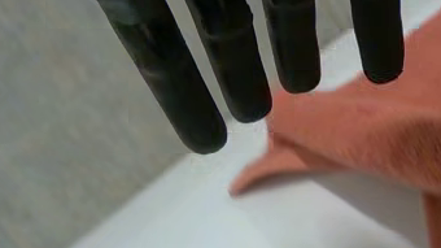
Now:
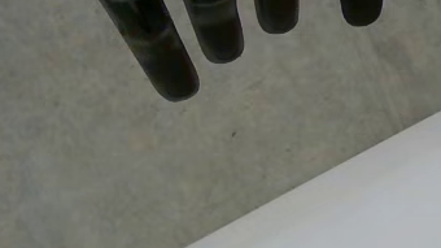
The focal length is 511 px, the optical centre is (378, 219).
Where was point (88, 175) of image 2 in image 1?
[19, 127]
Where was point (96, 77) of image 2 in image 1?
out of view
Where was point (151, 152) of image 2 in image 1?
[83, 91]
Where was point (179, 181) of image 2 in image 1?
[122, 118]
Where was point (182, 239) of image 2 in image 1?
[139, 181]
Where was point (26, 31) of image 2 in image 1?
out of view
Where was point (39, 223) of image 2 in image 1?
out of view
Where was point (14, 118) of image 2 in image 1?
out of view
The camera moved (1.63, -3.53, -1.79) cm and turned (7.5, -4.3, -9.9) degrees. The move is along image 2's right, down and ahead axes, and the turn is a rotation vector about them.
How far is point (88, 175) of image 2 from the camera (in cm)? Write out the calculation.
Match in image 1: (19, 127)
Lens distortion: too large to triangulate
Depth by eye ≈ 60.9 cm
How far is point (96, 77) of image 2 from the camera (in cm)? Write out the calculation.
Match in image 1: out of view, so can't triangulate
Depth by eye ≈ 58.8 cm
